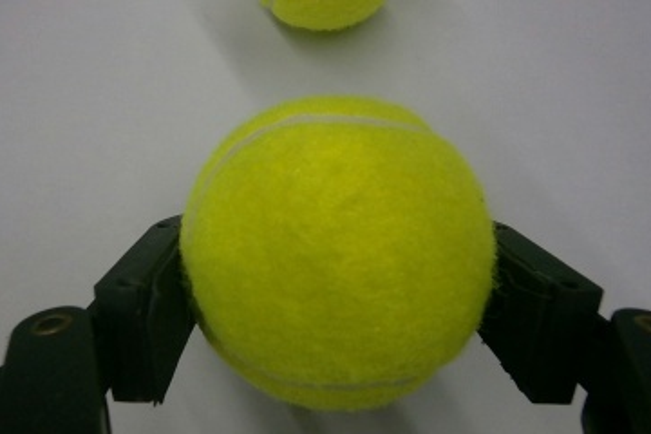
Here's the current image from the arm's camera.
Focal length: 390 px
Query: Before the grasp: does the tennis ball located at x=339, y=235 fit within a 11 cm grip aperture? Reply YES or NO.
Result: YES.
Query: Camera-to-tennis ball located at x=339, y=235 range, in centimeters? Number only.
Result: 6.2
